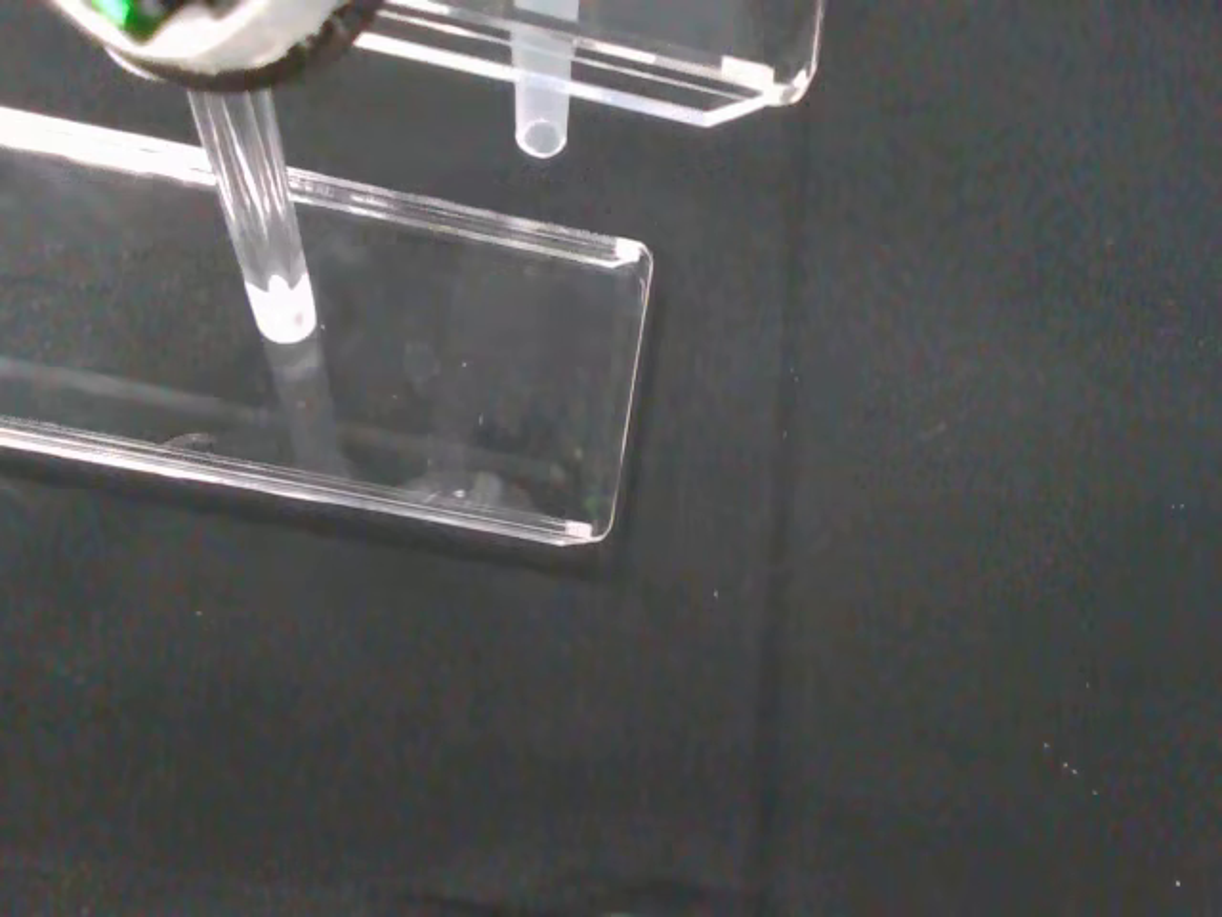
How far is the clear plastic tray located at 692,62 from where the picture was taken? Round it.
Approximately 15 cm.
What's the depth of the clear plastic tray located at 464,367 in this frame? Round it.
It's 33 cm away.
